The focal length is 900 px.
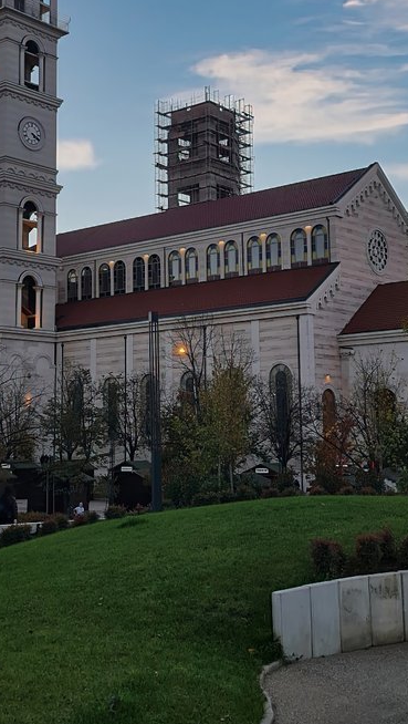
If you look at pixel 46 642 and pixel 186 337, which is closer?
pixel 46 642

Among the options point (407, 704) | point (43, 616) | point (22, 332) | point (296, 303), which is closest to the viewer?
point (407, 704)

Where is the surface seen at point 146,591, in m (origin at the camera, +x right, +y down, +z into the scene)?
(-1.01, 4.02, 16.31)

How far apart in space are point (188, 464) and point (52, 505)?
9.31 m

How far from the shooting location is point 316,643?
48.4 feet

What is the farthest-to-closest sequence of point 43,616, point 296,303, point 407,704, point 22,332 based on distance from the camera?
point 22,332, point 296,303, point 43,616, point 407,704

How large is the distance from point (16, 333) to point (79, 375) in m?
5.70

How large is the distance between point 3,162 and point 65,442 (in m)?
22.7

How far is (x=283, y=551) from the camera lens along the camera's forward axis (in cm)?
1802

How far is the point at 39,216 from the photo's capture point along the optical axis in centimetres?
7075

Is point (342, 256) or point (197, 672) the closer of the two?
point (197, 672)

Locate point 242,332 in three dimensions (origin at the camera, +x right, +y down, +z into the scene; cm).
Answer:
(257, -198, 5987)

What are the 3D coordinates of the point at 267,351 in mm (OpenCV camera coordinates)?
(4093, -719, 58600)

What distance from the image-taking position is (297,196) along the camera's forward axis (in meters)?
65.5

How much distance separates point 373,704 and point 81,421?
4952cm

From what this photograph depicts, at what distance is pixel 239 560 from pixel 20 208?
55748mm

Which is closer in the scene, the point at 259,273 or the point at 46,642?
the point at 46,642

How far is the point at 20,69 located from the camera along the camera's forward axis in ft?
225

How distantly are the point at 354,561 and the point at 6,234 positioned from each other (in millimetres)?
55861

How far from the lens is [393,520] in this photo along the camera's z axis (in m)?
20.0

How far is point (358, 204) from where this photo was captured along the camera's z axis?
6261 cm

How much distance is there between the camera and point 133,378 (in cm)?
6497

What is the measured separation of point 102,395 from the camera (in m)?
66.2
